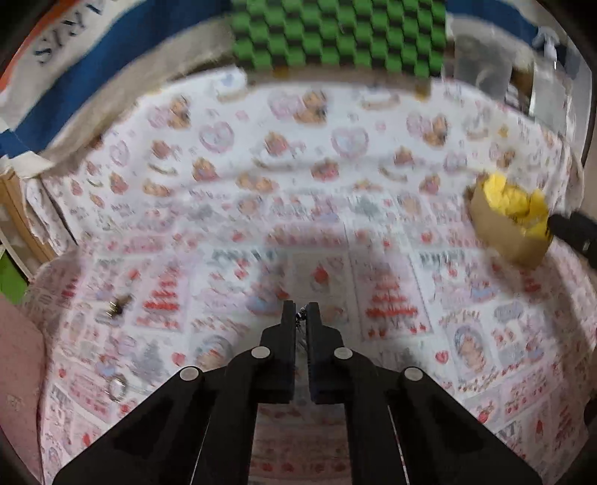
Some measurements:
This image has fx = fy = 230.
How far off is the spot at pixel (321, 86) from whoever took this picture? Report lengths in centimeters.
Its depth is about 16.3 cm.
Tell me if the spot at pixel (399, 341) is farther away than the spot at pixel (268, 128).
Nope.
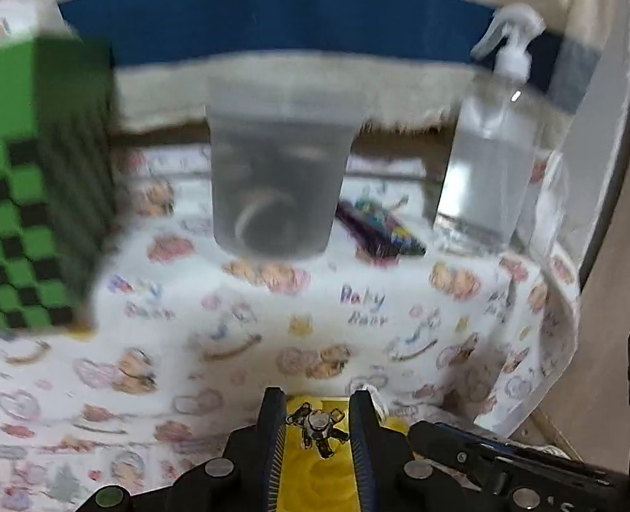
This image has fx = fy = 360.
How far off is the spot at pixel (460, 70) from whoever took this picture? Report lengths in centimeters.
Its depth is about 24.8 cm.
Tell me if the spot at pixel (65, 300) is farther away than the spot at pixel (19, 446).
Nope.
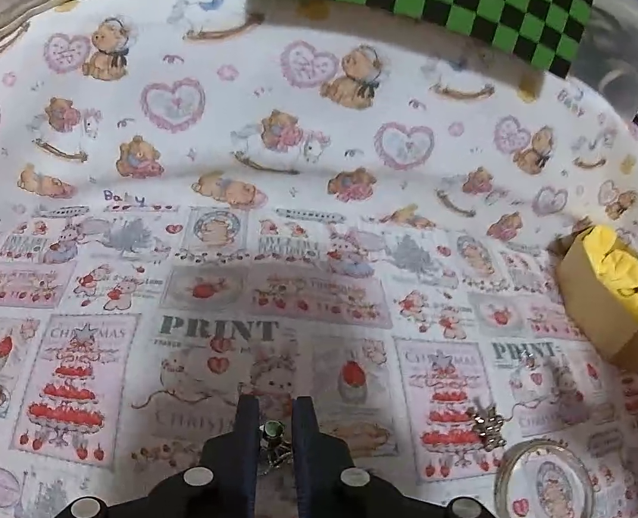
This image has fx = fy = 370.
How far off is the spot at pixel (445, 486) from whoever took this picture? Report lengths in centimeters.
Its depth is about 12.4 cm.
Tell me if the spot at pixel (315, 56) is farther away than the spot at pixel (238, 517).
Yep.
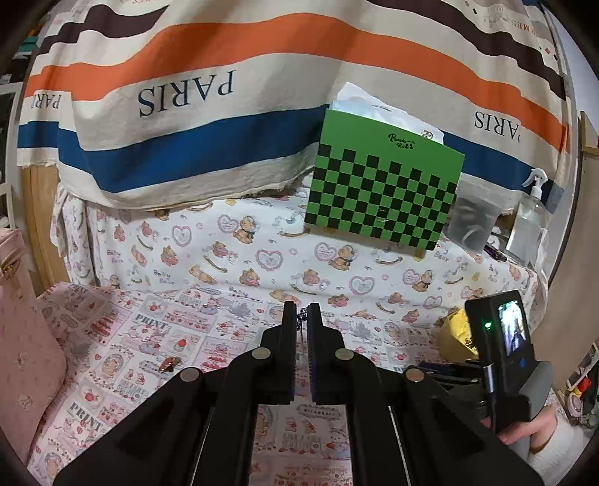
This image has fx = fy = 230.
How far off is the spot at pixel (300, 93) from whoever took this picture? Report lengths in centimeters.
Its depth is about 23.6 cm.
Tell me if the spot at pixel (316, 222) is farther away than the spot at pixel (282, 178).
Nope.
